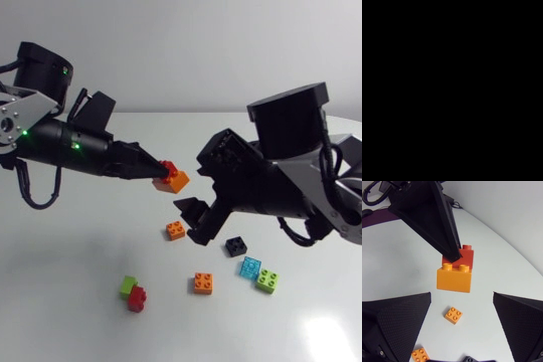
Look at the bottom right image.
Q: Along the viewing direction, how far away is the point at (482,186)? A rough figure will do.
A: 62 centimeters
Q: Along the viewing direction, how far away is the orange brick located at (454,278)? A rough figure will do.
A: 10 centimeters
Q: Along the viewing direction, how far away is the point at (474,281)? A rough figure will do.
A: 37 centimeters
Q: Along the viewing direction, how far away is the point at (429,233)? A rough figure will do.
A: 10 centimeters
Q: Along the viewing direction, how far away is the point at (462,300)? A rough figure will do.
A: 31 centimeters
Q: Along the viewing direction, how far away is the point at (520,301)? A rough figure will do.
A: 7 centimeters
